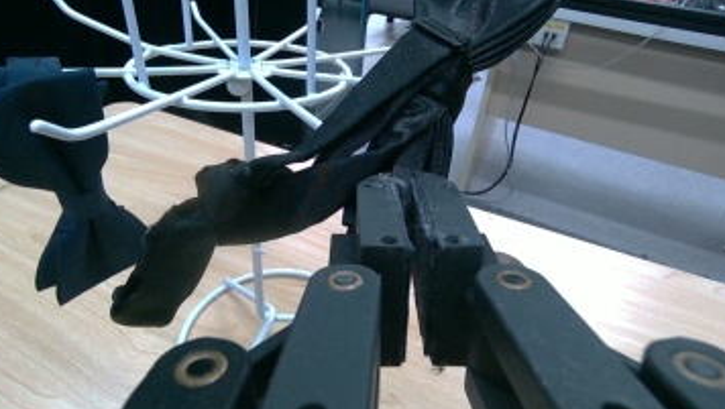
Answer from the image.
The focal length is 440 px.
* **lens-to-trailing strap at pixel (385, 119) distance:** 123 millimeters.
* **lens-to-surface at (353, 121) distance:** 118 millimeters.
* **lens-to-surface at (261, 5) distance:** 1279 millimeters.
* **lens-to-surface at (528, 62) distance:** 1313 millimeters.
